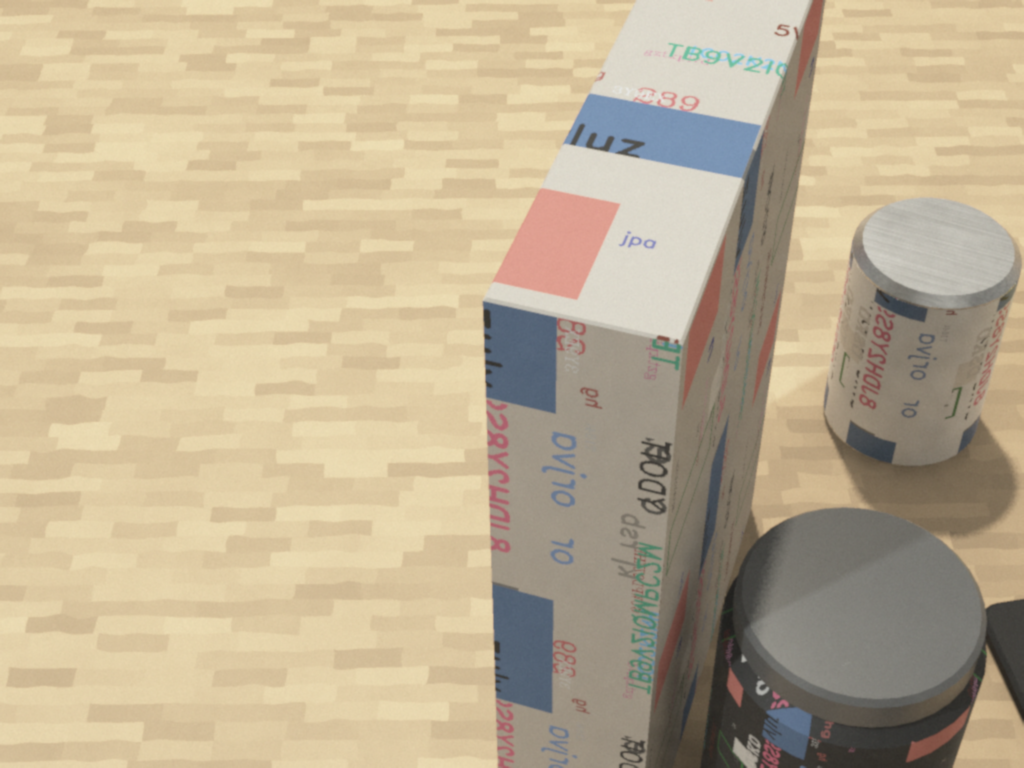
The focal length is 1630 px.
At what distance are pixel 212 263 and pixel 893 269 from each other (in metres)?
0.372

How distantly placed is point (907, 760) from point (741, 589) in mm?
76

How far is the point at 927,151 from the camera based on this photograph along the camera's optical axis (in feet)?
3.097

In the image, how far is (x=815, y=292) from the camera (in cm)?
86.0

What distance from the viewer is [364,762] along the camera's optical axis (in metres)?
0.665

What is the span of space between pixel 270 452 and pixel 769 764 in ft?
1.077

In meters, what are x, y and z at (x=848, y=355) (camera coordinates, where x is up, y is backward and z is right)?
(0.013, -0.748, 0.155)

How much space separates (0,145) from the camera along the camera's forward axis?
958mm

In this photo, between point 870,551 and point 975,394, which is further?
point 975,394

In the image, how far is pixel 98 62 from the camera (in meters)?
1.016

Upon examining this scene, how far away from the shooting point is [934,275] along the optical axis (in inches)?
27.75

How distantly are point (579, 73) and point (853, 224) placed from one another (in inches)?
8.15

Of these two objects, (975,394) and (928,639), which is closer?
(928,639)

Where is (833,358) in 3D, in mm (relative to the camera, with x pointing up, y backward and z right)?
(12, -770, 152)

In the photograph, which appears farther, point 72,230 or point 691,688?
point 72,230

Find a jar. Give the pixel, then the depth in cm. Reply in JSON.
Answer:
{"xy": [846, 648], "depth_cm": 52.1}

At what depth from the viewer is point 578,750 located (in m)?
0.562

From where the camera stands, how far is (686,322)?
41.7cm
